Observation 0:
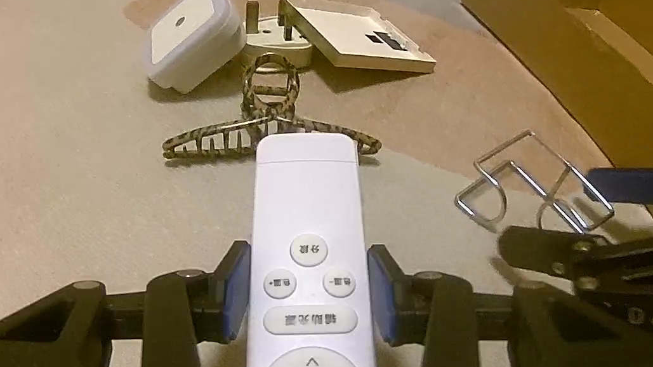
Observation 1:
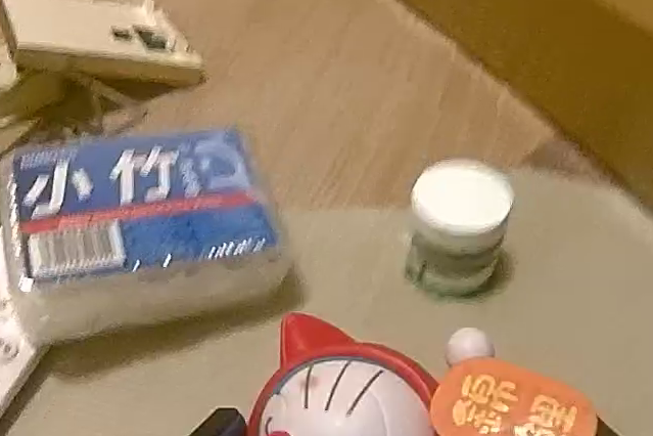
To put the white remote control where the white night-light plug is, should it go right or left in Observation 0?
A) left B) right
A)

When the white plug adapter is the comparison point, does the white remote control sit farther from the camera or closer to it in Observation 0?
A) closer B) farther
A)

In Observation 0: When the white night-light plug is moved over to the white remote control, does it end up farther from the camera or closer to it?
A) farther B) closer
B)

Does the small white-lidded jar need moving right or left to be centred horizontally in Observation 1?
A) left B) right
A)

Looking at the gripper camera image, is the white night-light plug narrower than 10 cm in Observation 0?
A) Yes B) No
A)

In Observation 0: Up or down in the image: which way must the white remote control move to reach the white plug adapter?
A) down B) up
B)

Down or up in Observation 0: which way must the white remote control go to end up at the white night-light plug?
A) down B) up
B)

